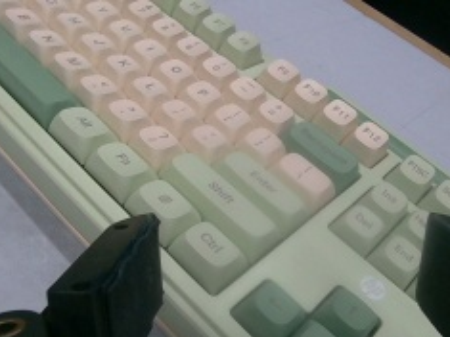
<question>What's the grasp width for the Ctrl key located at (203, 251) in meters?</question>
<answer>0.023 meters</answer>
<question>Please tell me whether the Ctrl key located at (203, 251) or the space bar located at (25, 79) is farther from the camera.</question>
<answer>the space bar</answer>
